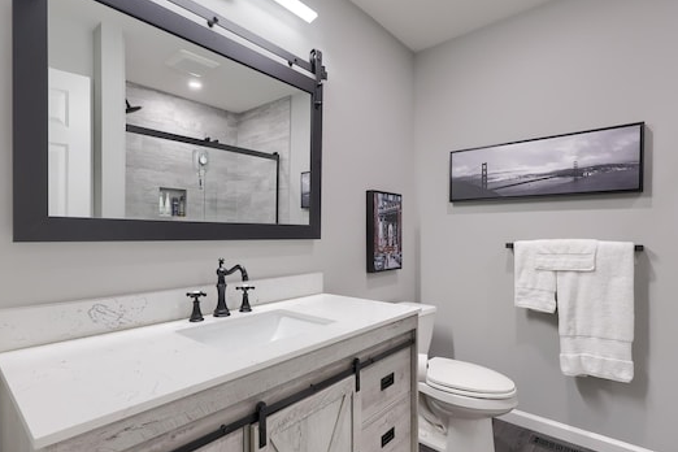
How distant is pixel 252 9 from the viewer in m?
1.59

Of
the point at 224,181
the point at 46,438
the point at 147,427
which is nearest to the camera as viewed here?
the point at 46,438

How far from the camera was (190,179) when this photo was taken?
4.38ft

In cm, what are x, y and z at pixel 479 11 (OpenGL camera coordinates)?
(85, 130, -227)

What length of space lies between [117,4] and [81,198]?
25.2 inches

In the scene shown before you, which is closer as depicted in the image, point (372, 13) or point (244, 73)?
point (244, 73)

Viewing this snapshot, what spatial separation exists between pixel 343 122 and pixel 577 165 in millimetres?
1321

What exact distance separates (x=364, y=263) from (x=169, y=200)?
1.26 meters

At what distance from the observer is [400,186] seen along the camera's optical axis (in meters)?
2.55

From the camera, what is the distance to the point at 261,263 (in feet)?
5.25

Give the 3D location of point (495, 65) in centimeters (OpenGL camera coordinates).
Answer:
(99, 102, -239)

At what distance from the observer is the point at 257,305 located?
153cm

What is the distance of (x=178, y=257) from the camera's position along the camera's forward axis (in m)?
1.30

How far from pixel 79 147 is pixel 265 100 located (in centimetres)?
79

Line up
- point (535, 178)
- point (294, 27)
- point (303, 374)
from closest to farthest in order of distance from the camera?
point (303, 374) → point (294, 27) → point (535, 178)

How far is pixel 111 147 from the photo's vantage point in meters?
1.13

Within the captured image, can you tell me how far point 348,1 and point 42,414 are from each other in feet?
7.62

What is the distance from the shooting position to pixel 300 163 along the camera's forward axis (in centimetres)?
176

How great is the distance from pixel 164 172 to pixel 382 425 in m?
1.23

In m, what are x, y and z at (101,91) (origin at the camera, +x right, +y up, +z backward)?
(-0.76, 0.43, -1.12)

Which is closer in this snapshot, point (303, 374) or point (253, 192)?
point (303, 374)

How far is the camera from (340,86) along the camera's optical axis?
2.05 m

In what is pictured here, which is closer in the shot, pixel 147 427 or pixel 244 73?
pixel 147 427
